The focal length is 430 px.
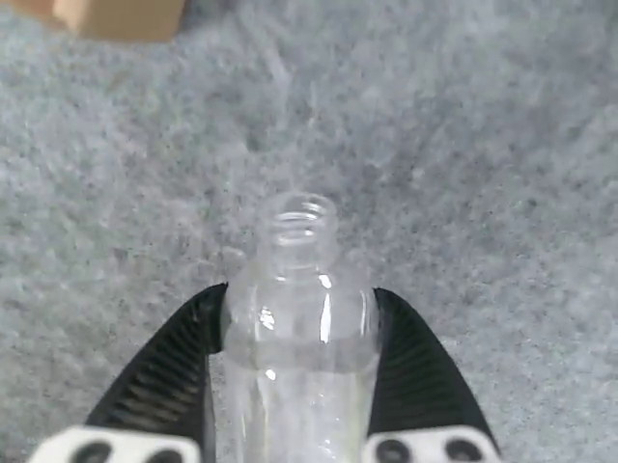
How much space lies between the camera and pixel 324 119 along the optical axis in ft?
0.431

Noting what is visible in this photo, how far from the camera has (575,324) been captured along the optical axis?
16.2 cm

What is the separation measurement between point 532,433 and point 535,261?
0.082 metres

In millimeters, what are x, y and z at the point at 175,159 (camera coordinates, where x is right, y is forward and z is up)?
(-44, 135, 23)

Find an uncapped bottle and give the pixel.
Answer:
[300, 242]

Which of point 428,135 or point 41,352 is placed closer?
point 428,135

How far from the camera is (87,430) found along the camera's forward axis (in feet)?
0.250

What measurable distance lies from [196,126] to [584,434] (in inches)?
7.76

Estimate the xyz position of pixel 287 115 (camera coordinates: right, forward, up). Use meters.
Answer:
(-0.009, 0.131, 0.035)

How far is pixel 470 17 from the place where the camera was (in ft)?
0.399

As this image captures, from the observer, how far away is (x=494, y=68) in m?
0.127

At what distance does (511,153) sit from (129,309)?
0.456ft

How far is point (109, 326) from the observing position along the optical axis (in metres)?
0.159

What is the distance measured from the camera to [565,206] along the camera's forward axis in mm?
143

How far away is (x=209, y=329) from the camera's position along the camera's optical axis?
0.112 metres

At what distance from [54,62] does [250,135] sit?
5.8 cm

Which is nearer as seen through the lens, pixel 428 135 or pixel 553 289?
pixel 428 135
